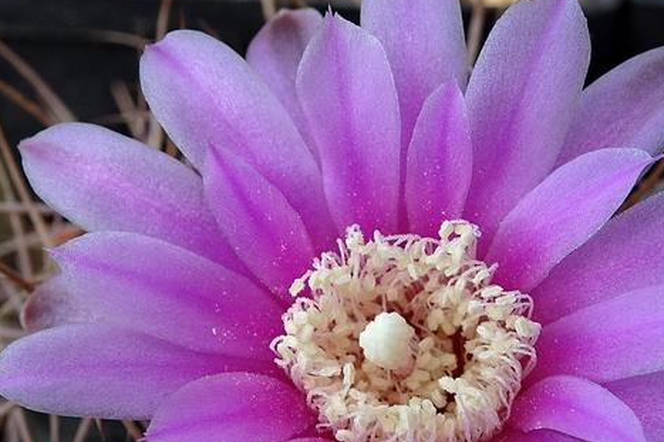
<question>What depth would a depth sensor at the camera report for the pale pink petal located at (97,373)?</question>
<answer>Approximately 9.1cm</answer>
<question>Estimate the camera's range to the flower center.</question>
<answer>Approximately 10.2cm</answer>
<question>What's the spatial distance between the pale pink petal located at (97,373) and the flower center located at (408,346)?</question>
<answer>Approximately 2.2cm</answer>
